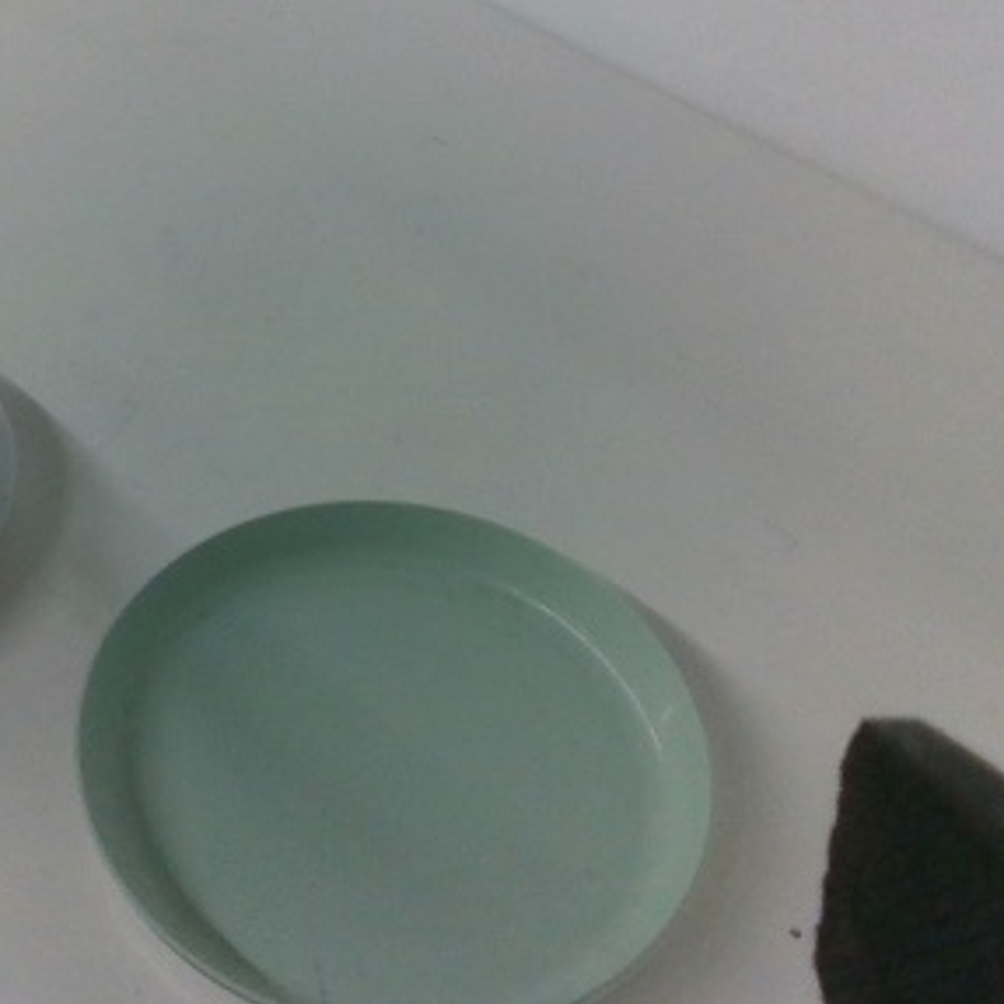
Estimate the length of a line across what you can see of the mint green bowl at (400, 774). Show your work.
True span ≈ 17.9 cm
Opposite edges: (82, 767), (708, 767)
Span in pixels = 708 − 82 = 626 px
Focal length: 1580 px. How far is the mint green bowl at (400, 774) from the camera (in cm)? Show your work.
Depth = focal length × true span ÷ span in pixels = 1580 × 17.9 ÷ 626 = 45.2 cm
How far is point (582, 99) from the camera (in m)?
0.749
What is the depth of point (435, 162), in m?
0.704
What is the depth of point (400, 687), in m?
0.484
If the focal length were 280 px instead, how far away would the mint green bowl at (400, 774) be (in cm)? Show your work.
Depth = focal length × true span ÷ span in pixels = 280 × 17.9 ÷ 626 = 8.0 cm
